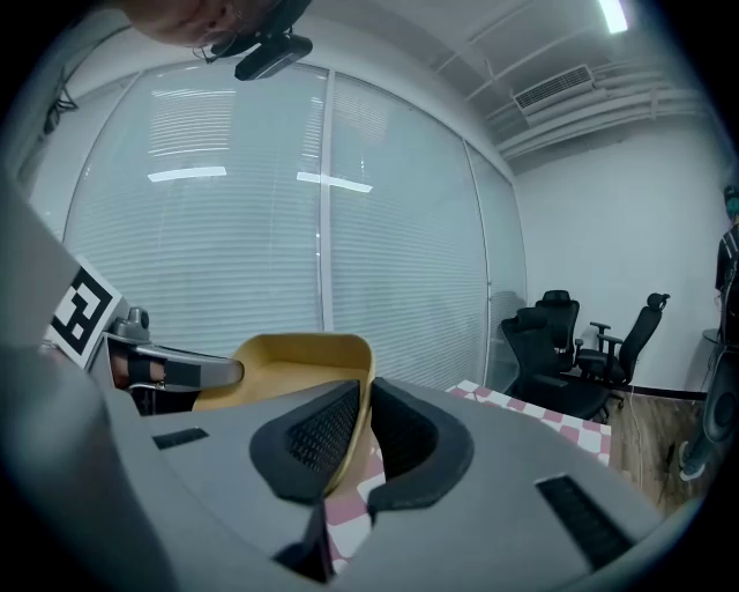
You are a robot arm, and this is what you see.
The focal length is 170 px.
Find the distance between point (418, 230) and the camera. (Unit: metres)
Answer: 0.722
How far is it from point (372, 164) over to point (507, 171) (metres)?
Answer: 1.945
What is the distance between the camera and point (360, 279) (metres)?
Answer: 0.594
